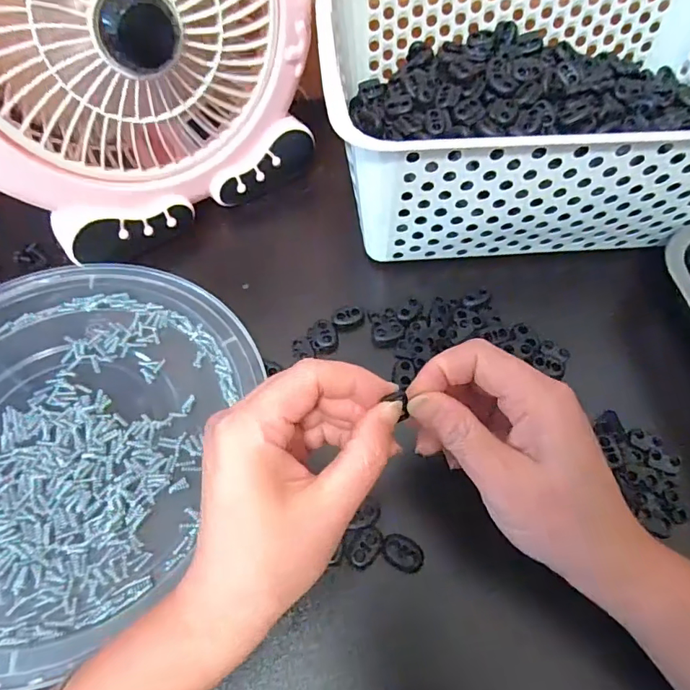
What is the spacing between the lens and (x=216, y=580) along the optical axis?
7.22 inches

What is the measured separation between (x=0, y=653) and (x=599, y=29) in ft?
1.947

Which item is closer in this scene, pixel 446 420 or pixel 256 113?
pixel 446 420

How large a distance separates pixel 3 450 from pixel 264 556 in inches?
7.85

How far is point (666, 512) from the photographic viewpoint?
26.9 cm

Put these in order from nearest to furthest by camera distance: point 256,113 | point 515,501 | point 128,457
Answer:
point 515,501 < point 128,457 < point 256,113

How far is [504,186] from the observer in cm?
29.0

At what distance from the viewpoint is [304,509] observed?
0.613ft

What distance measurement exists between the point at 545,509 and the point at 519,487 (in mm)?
13

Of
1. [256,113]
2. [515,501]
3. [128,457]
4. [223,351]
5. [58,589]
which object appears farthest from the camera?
[256,113]

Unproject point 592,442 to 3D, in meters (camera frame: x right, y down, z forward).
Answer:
(0.107, 0.042, 0.211)

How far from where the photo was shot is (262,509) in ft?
0.599

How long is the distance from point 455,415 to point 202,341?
18.1 centimetres

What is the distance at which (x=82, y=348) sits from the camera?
0.322m

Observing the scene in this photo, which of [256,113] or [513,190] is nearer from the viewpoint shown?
[513,190]

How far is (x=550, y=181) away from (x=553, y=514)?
0.190m

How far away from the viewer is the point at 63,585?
0.820 ft

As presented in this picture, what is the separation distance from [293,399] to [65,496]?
0.169m

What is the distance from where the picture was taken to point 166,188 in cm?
35.6

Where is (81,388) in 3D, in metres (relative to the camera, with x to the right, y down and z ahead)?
(-0.165, 0.027, 0.308)

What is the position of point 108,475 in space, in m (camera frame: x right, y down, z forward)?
(-0.134, 0.074, 0.278)

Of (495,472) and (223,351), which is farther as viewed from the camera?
(223,351)

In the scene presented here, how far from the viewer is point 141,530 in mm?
265
